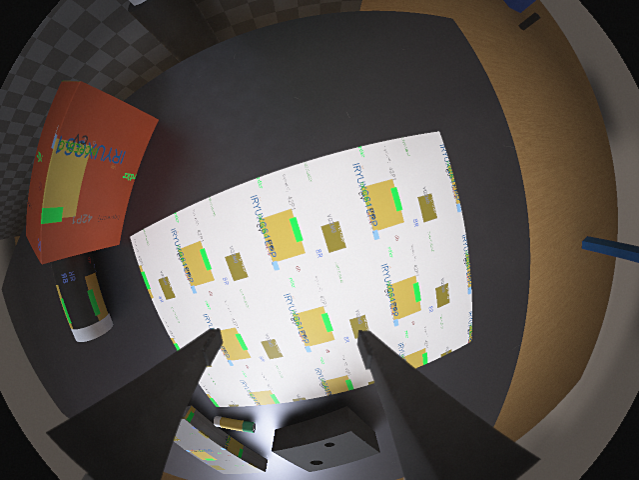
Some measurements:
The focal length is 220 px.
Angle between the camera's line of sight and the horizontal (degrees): 82
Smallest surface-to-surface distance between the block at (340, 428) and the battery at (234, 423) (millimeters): 23
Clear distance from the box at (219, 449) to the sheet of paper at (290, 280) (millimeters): 37
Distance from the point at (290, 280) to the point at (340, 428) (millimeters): 160
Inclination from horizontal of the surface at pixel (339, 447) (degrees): 1
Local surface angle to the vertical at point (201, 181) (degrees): 90
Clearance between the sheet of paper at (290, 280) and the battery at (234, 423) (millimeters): 17
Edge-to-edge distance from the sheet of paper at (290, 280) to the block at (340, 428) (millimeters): 26
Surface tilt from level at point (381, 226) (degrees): 0
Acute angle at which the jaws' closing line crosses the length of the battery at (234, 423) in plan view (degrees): 1
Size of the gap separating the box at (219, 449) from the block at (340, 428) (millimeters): 74
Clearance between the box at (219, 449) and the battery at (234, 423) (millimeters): 17
